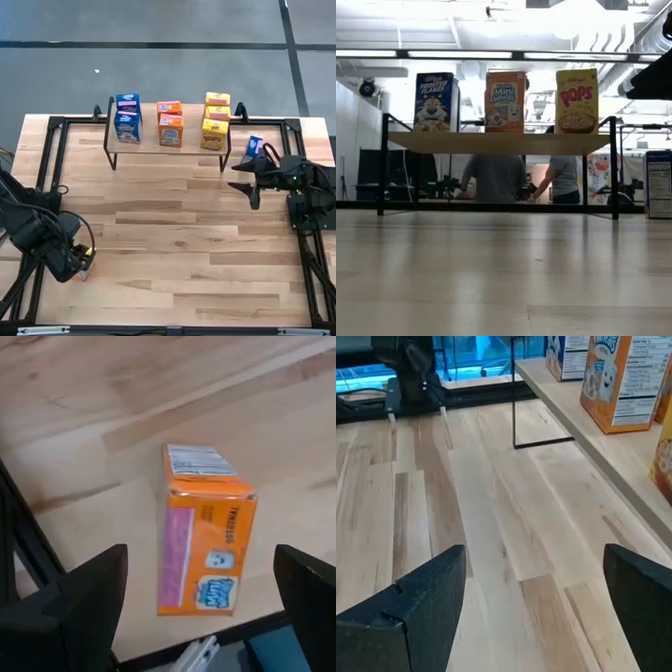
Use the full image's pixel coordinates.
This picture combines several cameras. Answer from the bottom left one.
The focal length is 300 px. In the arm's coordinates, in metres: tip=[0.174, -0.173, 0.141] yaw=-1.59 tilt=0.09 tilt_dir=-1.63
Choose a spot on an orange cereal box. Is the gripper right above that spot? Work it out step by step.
Orange cereal box: at (204, 543)
Where the gripper would land: (193, 522)
Offset right in the image: about 0.005 m
Offset up in the image: about -0.011 m
Image right, in the arm's axes = (cos(yaw), sin(yaw)) = (cos(-1.59), sin(-1.59)) = (-0.019, -1.000)
Image up, in the arm's axes = (-sin(yaw), cos(yaw)) = (1.000, -0.019)
Move = offset right * image right + offset up * image up = 0.005 * (-0.019, -1.000) + (-0.011) * (1.000, -0.019) = (-0.011, -0.005) m
Target = tip + move = (0.174, -0.173) + (-0.011, -0.005) = (0.163, -0.178) m
Length of the move = sqrt((-0.011)^2 + (-0.005)^2) = 0.012 m
Lined up (within 0.02 m)? 0.012 < 0.02, so yes
